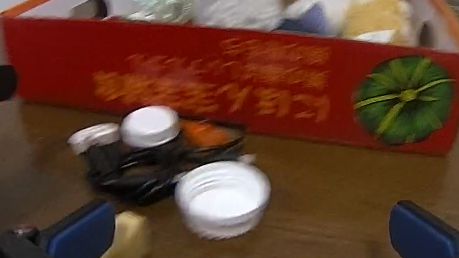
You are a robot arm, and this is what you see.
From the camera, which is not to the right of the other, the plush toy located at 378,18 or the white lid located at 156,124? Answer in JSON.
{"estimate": "the white lid"}
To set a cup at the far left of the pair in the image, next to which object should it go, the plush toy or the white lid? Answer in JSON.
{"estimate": "the white lid"}
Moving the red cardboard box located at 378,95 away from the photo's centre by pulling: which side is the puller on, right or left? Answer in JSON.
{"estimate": "right"}
